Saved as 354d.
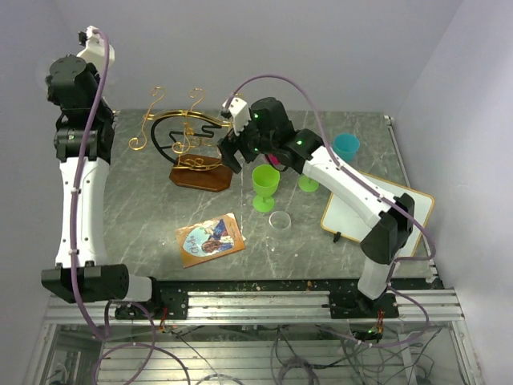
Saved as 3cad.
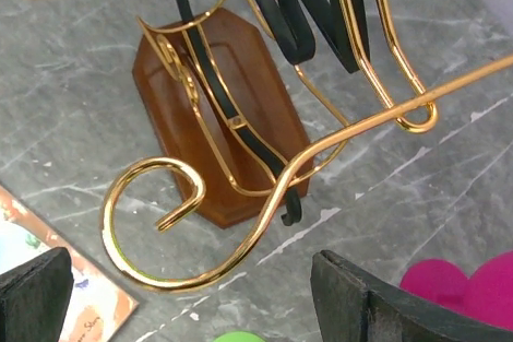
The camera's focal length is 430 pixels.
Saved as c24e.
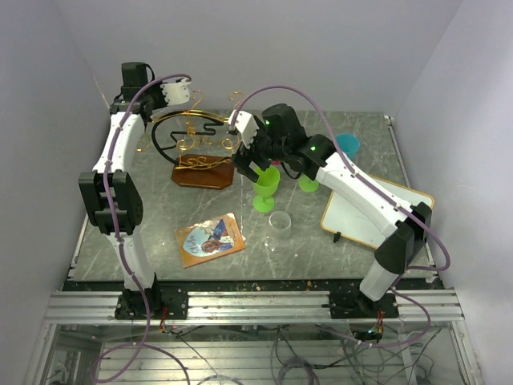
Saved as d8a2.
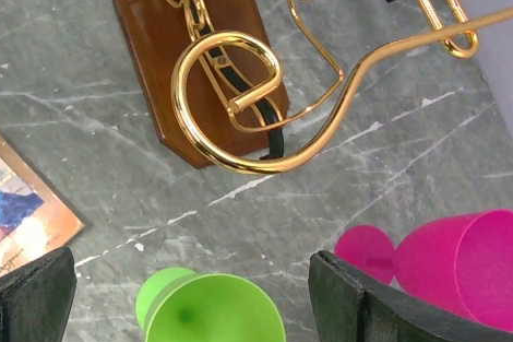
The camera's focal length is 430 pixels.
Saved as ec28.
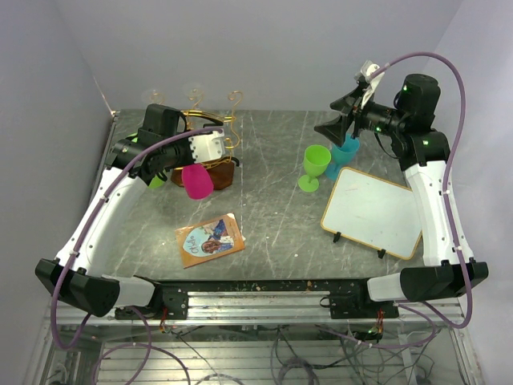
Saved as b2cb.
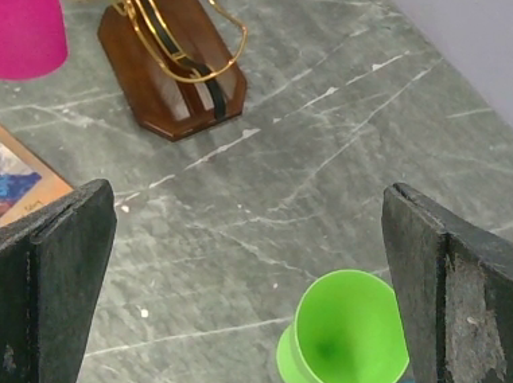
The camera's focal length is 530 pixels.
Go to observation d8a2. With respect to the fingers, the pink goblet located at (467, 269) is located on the right.
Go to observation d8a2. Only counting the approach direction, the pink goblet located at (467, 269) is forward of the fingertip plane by 0.10 meters.
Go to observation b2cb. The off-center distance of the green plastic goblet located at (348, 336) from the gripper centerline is 0.07 meters to the right.
